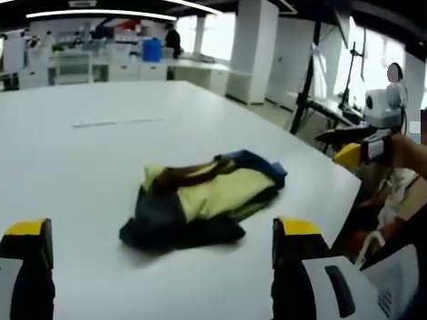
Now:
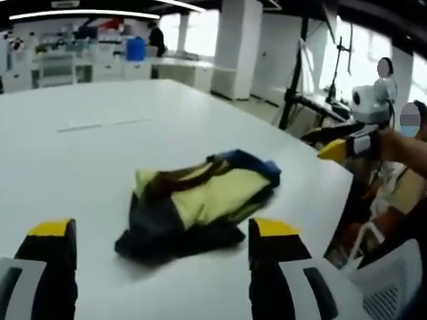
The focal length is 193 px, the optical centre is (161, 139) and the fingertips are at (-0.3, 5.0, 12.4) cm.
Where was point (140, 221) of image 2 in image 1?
[145, 212]
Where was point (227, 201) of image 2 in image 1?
[230, 199]
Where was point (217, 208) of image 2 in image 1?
[219, 204]
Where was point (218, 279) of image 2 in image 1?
[219, 273]
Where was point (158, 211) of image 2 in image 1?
[163, 204]
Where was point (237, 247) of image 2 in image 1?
[237, 244]
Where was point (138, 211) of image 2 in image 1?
[144, 203]
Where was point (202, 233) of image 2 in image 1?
[204, 227]
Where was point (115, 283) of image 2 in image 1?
[118, 269]
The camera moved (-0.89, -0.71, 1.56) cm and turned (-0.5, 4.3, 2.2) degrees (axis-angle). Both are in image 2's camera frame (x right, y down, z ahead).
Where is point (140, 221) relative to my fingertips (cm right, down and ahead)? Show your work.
In image 1: (145, 212)
Lens distortion: too large to triangulate
Estimated depth ≈ 21.1 cm
Right of the camera ≈ -2.5 cm
Down from the camera ≈ 9.6 cm
From the fingertips = (right, down, depth) - fingertips = (-2.5, 9.6, 21.1) - (-0.3, 5.0, 12.4) = (-2.2, 4.6, 8.7) cm
Would closing now pinch that exact spot? no
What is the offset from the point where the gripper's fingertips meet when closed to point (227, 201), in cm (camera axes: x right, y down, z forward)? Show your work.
In image 1: (230, 199)
Lens distortion: too large to triangulate
Estimated depth ≈ 25.8 cm
Right of the camera ≈ 9.6 cm
Down from the camera ≈ 9.0 cm
From the fingertips = (right, down, depth) - fingertips = (9.6, 9.0, 25.8) - (-0.3, 5.0, 12.4) = (9.9, 4.0, 13.4) cm
Would closing now pinch that exact spot? no
